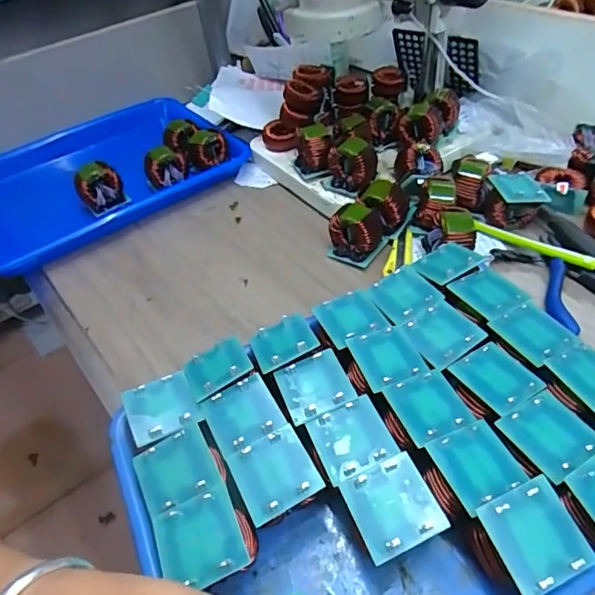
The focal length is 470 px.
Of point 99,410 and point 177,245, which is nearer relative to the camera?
point 177,245

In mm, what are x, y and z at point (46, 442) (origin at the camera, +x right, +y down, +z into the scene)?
(-679, 395, 1299)

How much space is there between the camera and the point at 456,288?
37.0 cm

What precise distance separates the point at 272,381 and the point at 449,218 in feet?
0.742

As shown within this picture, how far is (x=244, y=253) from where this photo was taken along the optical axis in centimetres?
50.4

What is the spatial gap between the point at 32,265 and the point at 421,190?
410 millimetres

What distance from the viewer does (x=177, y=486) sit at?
28.1 centimetres

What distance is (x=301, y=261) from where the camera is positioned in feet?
1.588

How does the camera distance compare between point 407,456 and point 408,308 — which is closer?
point 407,456

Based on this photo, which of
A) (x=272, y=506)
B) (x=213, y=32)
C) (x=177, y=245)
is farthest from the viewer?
(x=213, y=32)

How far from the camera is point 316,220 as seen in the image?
524mm

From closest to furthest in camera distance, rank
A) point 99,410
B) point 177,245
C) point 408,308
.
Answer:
1. point 408,308
2. point 177,245
3. point 99,410

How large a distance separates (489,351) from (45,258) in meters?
0.442

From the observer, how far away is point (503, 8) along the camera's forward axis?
57.6 centimetres

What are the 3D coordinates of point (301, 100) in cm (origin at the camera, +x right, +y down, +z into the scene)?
(0.5, -23.0, 56.5)

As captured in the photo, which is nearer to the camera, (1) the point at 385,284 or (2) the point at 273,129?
(1) the point at 385,284

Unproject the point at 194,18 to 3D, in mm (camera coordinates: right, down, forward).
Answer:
(-148, -403, 706)

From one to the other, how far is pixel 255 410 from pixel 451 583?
15.5 centimetres

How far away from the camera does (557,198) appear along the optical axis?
48.5cm

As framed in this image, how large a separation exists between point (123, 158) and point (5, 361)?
3.333 feet

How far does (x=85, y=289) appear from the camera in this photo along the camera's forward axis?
1.595 ft

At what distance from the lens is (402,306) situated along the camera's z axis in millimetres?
363

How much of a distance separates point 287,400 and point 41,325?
4.613ft
